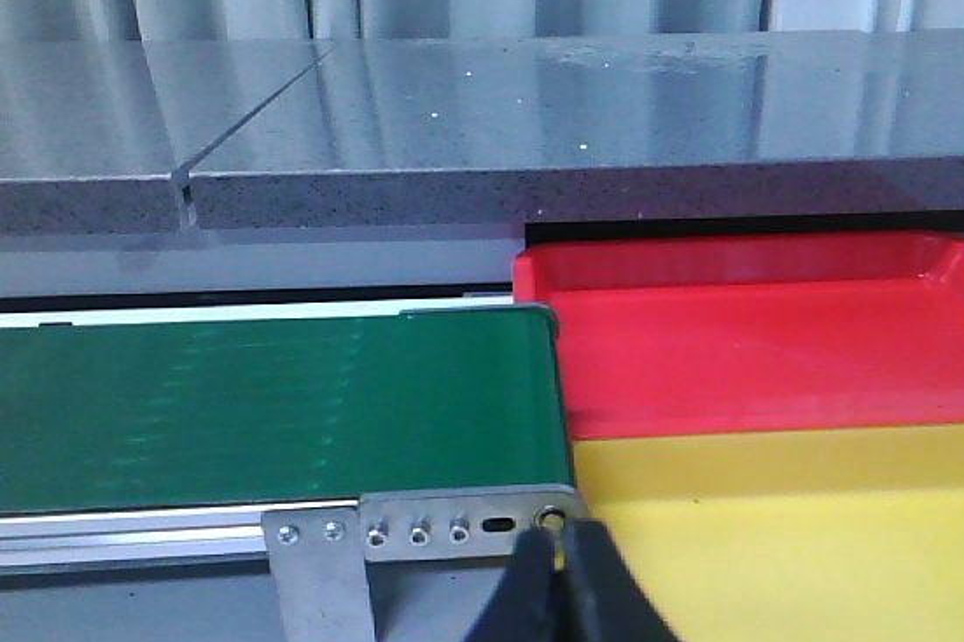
Sideways adjustment for the yellow tray at (900, 592) in millimeters? A rough figure will do. Answer: 136 mm right
Let me know the depth of the yellow tray at (900, 592). Use millimeters. A rough figure will do. Answer: 352 mm
